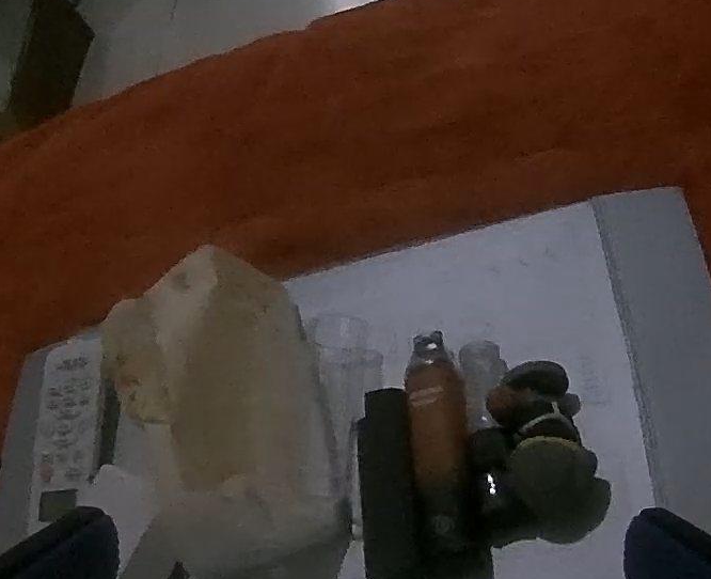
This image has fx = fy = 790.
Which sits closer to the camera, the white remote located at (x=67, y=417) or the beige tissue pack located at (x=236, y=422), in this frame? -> the beige tissue pack
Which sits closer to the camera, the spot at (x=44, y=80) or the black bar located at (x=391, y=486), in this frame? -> the black bar located at (x=391, y=486)
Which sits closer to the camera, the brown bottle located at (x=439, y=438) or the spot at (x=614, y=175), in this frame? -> the brown bottle located at (x=439, y=438)
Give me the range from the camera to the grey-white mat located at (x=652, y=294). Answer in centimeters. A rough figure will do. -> 36 cm
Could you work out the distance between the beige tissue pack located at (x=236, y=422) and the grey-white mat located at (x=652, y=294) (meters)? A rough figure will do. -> 0.20 m
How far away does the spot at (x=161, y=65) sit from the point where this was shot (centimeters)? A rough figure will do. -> 149 cm
